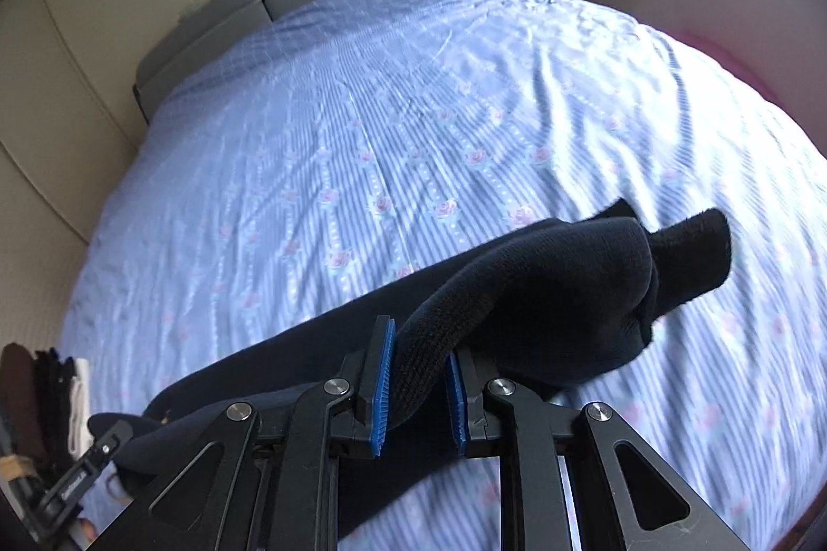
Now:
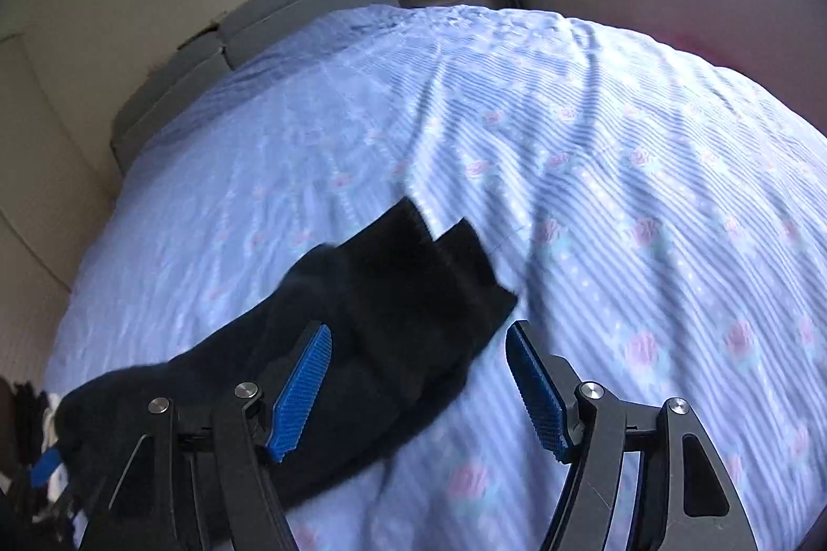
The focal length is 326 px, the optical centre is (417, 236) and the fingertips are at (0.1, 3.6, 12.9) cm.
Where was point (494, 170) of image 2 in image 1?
[625, 174]
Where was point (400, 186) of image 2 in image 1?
[548, 173]
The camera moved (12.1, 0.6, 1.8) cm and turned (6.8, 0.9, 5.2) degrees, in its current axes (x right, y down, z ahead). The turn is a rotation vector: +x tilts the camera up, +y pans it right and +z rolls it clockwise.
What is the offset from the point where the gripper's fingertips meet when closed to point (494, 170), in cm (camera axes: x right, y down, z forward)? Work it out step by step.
Same point in image 1: (625, 174)
Lens distortion: too large to triangulate
Depth ≈ 23.6 cm
Right of the camera ≈ 5.8 cm
Down from the camera ≈ -5.0 cm
Offset = (right, down, depth) − fingertips = (5.8, -5.0, 23.6) − (0.1, 3.6, 12.9) = (5.7, -8.6, 10.7) cm
Between the fingers? no
